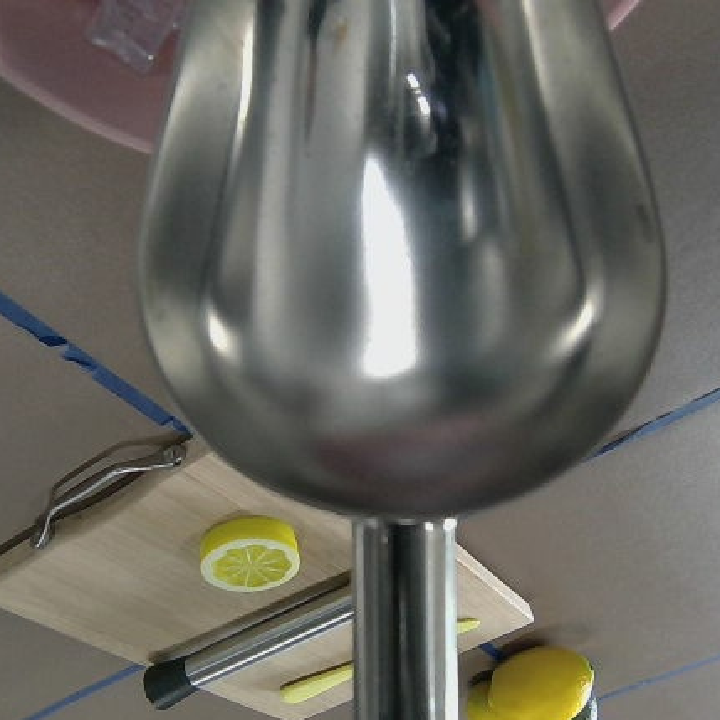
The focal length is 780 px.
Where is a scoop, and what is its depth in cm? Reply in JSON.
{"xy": [403, 277], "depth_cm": 11.0}
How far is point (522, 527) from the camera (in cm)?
53.6
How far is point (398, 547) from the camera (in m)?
0.121
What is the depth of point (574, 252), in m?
0.117
